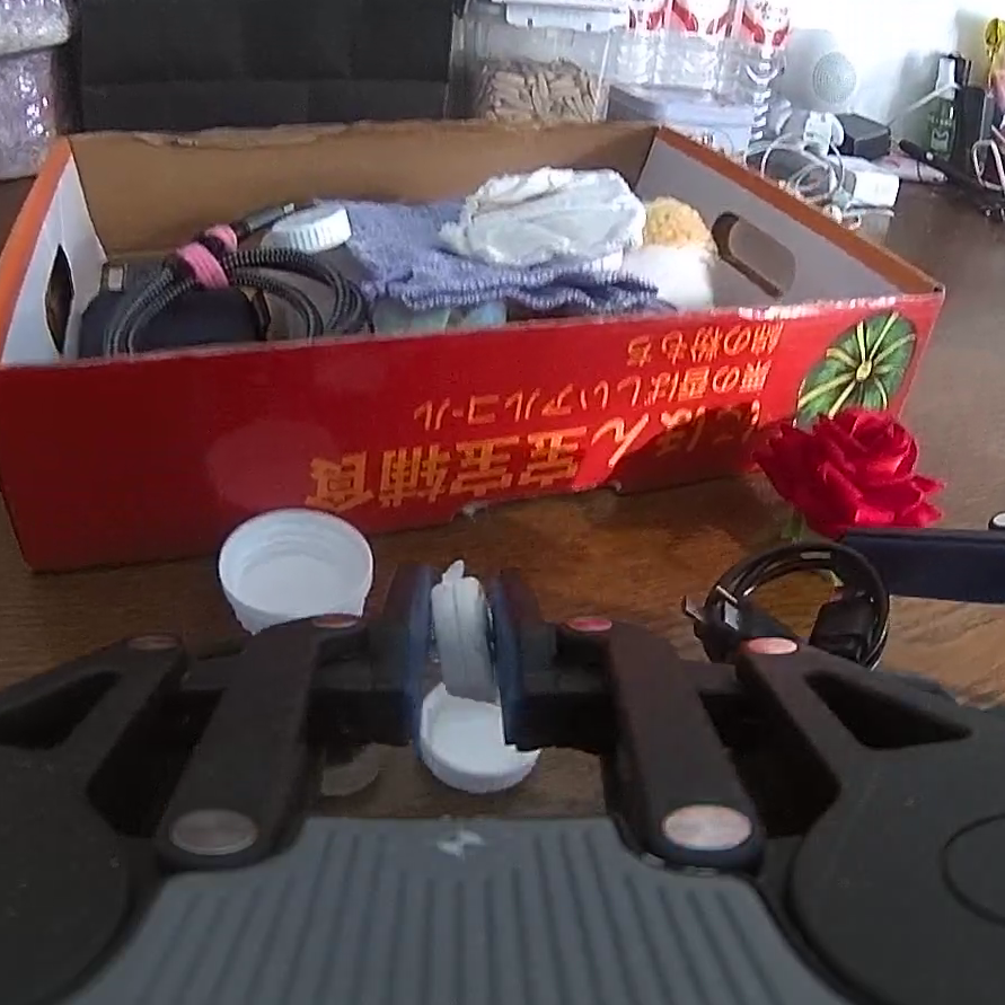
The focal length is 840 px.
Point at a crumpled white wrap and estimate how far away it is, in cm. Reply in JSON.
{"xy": [548, 213], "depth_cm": 32.1}
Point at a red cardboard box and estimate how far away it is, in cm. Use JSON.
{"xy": [469, 428], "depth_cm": 23.9}
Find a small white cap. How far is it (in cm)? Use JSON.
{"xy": [458, 619], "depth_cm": 12.1}
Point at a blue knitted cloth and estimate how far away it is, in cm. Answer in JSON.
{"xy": [458, 264], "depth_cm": 28.0}
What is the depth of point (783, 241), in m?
0.368
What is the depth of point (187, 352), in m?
0.198
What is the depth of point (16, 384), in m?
0.186
